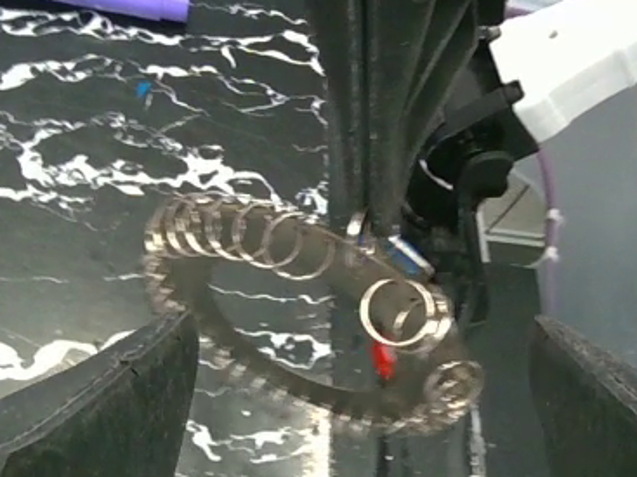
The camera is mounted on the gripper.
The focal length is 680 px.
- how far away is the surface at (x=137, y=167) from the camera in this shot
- 498 millimetres
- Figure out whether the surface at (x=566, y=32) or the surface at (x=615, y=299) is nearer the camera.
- the surface at (x=566, y=32)
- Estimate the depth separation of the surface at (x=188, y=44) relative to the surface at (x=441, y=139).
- 154 millimetres
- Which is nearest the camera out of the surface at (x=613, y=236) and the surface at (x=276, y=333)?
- the surface at (x=276, y=333)
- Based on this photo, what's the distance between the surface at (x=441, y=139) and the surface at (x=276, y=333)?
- 167 millimetres
